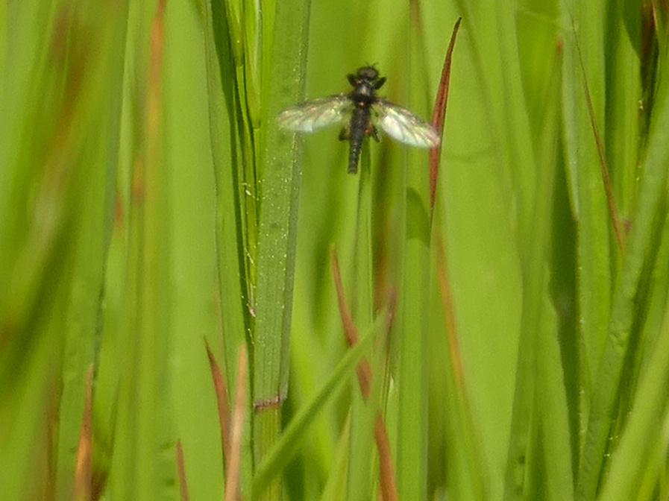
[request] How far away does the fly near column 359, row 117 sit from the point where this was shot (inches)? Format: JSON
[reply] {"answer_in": 4.9}
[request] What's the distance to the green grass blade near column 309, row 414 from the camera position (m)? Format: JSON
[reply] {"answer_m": 0.093}
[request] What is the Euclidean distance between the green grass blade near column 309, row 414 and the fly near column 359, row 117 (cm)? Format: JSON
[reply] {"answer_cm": 3.8}
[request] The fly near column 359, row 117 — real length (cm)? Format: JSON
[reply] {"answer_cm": 1.3}
